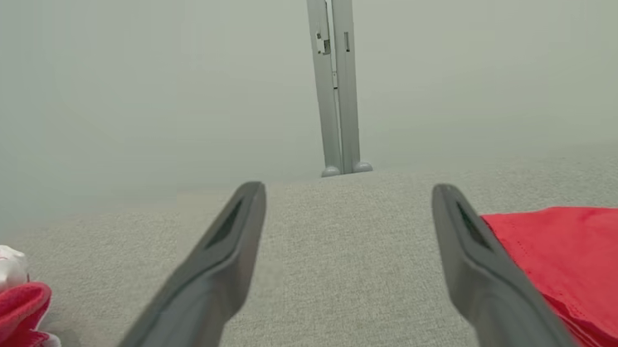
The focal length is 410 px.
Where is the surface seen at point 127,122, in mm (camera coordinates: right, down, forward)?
(-333, -94, 763)

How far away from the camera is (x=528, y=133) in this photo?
851mm

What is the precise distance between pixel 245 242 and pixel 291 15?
2.266 ft

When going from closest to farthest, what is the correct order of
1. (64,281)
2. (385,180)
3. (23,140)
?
(64,281), (385,180), (23,140)

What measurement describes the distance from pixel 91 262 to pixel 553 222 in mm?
403

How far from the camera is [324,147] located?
824mm

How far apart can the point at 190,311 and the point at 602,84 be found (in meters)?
1.015

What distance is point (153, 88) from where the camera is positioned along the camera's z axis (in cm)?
74.3

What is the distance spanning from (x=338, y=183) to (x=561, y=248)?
0.851 ft

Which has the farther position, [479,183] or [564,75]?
[564,75]

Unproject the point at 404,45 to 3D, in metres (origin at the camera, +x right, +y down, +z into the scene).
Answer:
(0.180, -0.243, 0.750)

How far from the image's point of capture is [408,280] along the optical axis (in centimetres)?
30.4

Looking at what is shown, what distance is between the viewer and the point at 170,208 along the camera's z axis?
0.473 meters

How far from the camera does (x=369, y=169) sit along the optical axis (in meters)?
0.844

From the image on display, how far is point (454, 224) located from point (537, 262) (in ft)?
0.683

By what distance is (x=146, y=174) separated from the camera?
0.809m

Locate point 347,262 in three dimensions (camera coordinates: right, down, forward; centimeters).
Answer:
(3.3, 7.4, 33.5)

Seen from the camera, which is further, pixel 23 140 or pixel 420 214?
pixel 23 140

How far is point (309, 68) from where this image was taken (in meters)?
0.754

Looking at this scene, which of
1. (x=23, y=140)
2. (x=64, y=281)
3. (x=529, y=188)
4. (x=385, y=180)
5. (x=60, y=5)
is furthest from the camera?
(x=23, y=140)

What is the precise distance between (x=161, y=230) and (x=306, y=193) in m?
0.159

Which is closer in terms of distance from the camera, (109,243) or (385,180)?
(109,243)

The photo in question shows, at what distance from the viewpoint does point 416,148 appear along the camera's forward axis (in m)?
0.843
